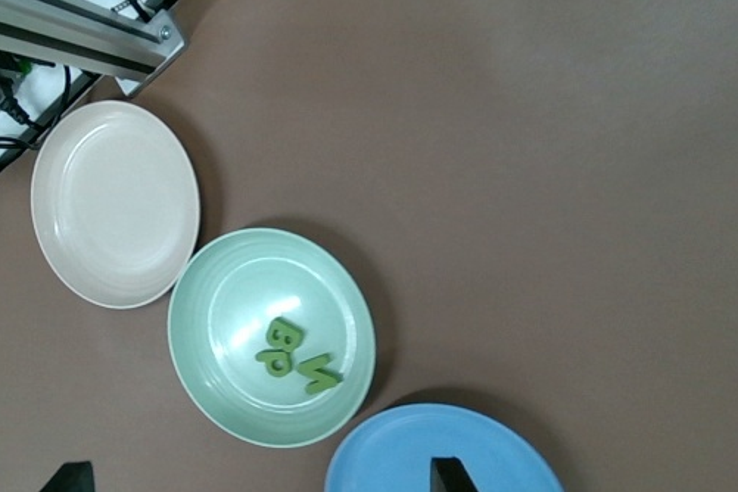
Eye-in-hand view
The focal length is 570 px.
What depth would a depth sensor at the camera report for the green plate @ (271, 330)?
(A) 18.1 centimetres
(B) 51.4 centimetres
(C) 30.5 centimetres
(B) 51.4 centimetres

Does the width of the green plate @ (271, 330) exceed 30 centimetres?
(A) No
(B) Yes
(A) No

